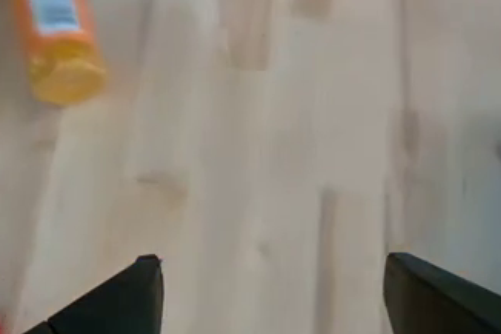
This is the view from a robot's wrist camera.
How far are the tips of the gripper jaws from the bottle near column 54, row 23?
roughly 25.5 cm
